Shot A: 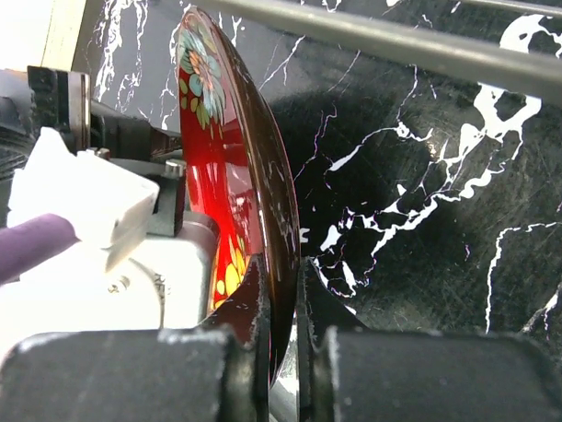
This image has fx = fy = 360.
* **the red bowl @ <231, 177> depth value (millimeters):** 174
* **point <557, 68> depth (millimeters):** 122
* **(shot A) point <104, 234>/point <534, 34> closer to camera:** point <104, 234>
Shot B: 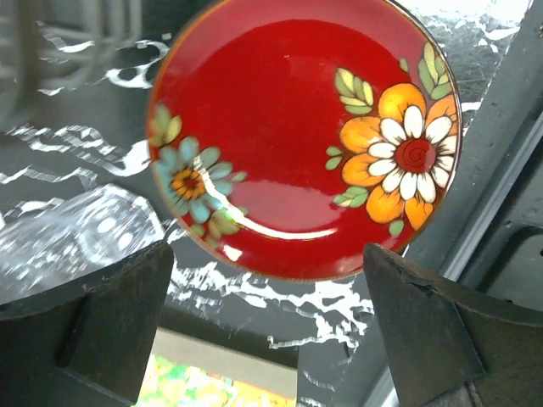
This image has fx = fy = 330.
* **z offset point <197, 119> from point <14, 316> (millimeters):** 115
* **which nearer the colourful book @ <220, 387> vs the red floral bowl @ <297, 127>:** red floral bowl
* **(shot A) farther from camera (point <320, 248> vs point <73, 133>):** point <320, 248>
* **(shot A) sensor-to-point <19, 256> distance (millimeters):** 77
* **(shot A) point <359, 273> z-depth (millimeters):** 169
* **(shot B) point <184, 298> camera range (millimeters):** 249
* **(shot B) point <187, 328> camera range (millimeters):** 263
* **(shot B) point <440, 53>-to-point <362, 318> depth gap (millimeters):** 96
